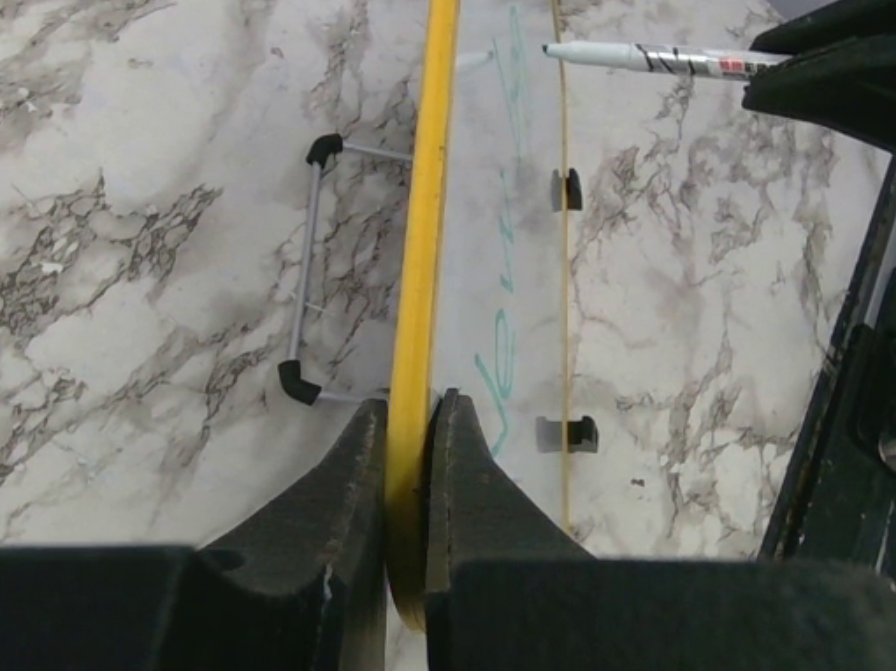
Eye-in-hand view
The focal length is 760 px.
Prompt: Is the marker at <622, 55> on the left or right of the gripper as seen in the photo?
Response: right

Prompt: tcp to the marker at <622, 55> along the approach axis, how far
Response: ~16.1 centimeters

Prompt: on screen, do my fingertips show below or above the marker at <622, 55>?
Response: below

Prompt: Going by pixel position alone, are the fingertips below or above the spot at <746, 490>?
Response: above

